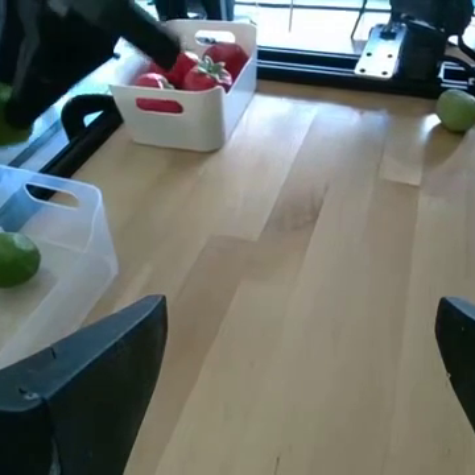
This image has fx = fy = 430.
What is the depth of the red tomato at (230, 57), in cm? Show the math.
Physical size ≈ 5.0 cm
Opposite edges: (214, 44), (243, 67)
Size in the image = √((243 - 214)² + (67 - 44)²) = 37 px
Distance = focal length × physical size / size in the image = 430 × 5.0 / 37 = 58.1 cm
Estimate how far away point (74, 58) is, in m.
0.258
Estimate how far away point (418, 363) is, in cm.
32.2
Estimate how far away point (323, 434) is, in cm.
28.9
